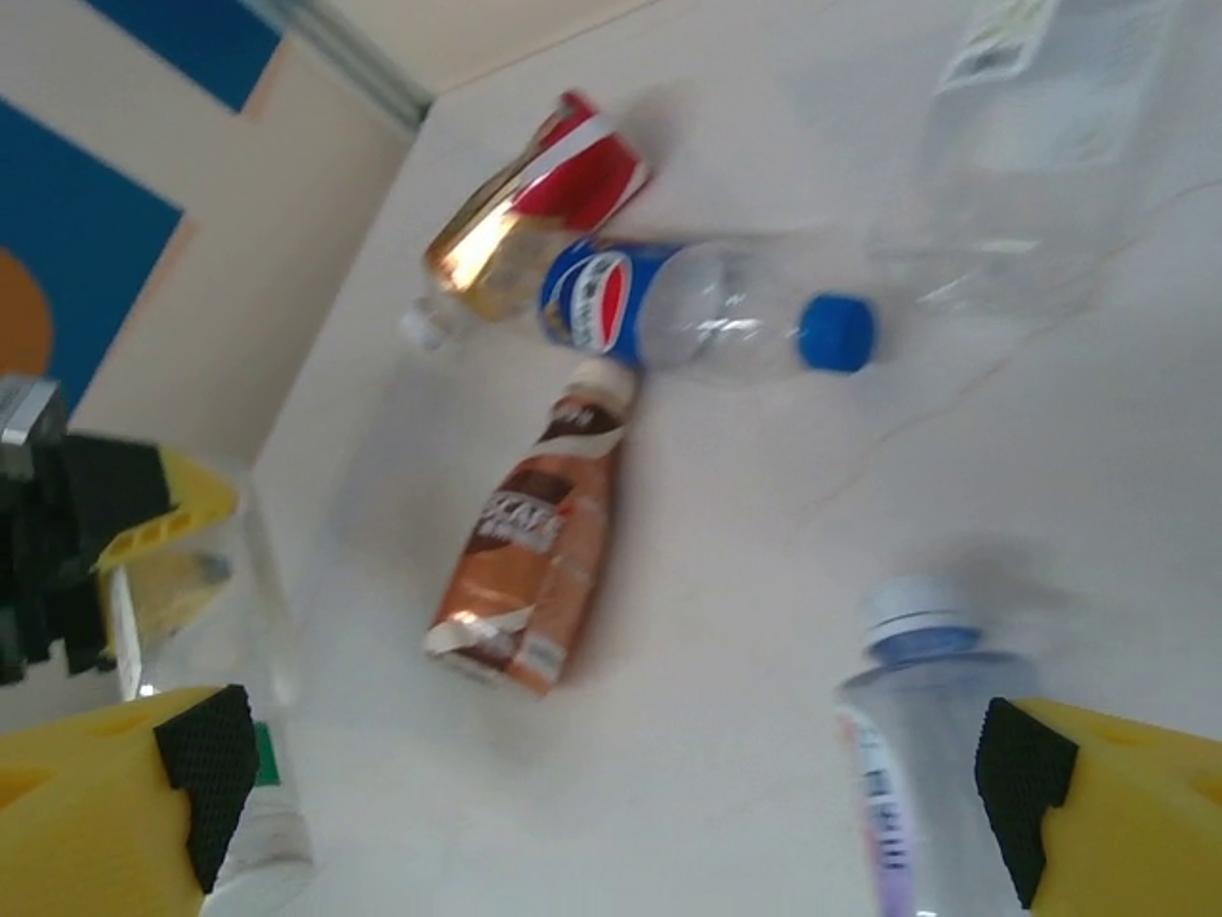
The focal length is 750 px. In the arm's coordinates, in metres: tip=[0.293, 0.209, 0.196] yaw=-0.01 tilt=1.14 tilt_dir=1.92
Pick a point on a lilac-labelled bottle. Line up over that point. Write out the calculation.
Lilac-labelled bottle: at (925, 763)
Spot straight below the gripper: (930, 818)
Offset right in the image ≈ 0.002 m
Offset up in the image ≈ 0.012 m
Image right, in the arm's axes = (cos(yaw), sin(yaw)) = (cos(-0.01), sin(-0.01)) = (1.000, -0.010)
Image up, in the arm's axes = (-sin(yaw), cos(yaw)) = (0.010, 1.000)
Move = offset right × image right + offset up × image up = 0.002 × (1.000, -0.010) + 0.012 × (0.010, 1.000) = (0.002, 0.012) m
Goal = tip + move = (0.293, 0.209) + (0.002, 0.012) = (0.295, 0.221) m
Length of the move = √(0.002² + 0.012²) = 0.012 m
Lined up already (within 0.02 m)? 0.012 < 0.02, so yes
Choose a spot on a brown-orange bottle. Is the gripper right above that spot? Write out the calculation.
Brown-orange bottle: at (535, 554)
Spot straight below the gripper: (930, 818)
Offset right in the image ≈ -0.142 m
Offset up in the image ≈ 0.109 m
Image right, in the arm's axes = (cos(yaw), sin(yaw)) = (cos(-0.01), sin(-0.01)) = (1.000, -0.010)
Image up, in the arm's axes = (-sin(yaw), cos(yaw)) = (0.010, 1.000)
Move = offset right × image right + offset up × image up = -0.142 × (1.000, -0.010) + 0.109 × (0.010, 1.000) = (-0.141, 0.110) m
Goal = tip + move = (0.293, 0.209) + (-0.141, 0.110) = (0.152, 0.319) m
Length of the move = √((-0.141)² + 0.110²) = 0.179 m
Lined up (within 0.02 m)? 0.179 ≥ 0.02, so no
